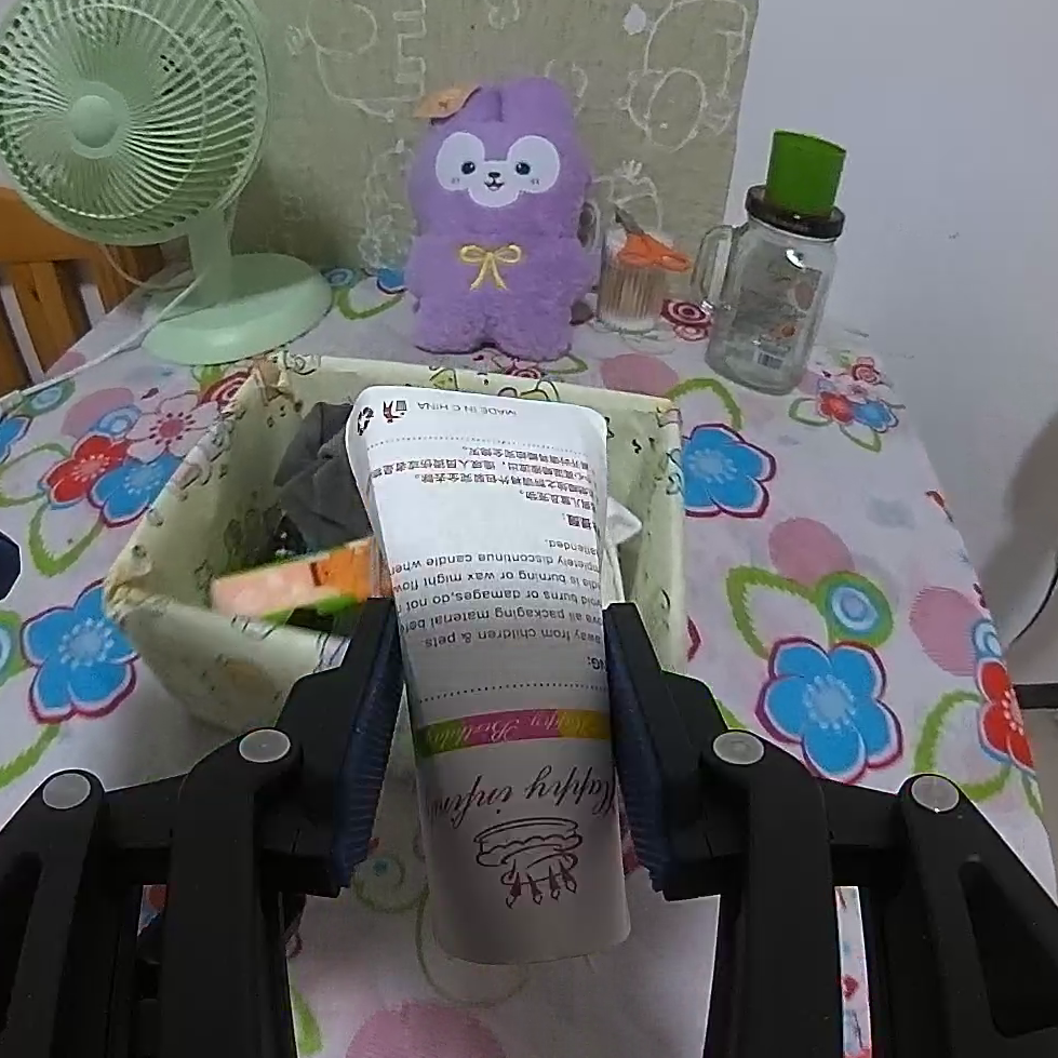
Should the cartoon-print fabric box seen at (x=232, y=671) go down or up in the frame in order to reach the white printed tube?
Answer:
Up.
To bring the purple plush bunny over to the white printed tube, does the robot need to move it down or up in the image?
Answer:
Down.
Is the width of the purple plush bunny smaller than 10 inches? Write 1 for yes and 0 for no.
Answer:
1
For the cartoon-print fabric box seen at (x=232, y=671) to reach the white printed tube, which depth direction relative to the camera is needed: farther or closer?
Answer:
Closer.
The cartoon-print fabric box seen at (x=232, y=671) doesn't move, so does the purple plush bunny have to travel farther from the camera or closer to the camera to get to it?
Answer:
Closer.
